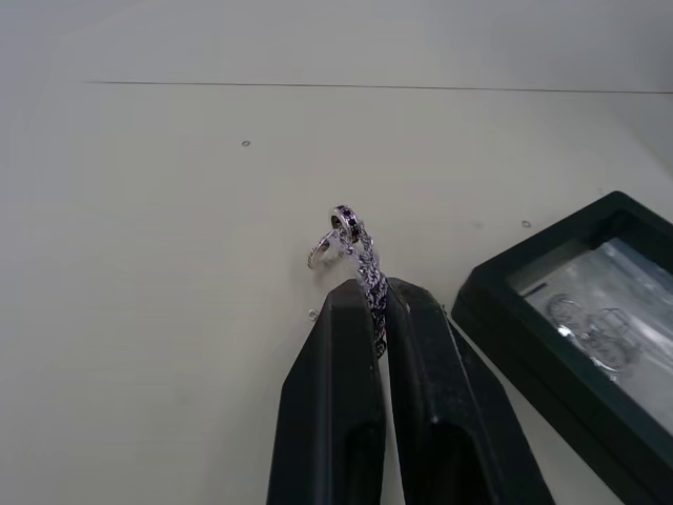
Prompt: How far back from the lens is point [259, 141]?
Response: 0.173 metres.

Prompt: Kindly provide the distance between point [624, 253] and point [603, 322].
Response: 0.028 metres.

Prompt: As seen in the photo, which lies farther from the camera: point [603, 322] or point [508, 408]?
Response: Point [603, 322].

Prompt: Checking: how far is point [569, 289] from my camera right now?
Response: 0.128 metres.

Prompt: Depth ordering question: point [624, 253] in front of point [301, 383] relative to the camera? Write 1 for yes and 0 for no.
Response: 0

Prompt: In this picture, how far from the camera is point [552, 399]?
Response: 0.099 metres.

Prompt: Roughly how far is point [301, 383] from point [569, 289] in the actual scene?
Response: 0.100 metres.

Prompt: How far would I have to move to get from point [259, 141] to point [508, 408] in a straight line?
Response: 0.144 metres.

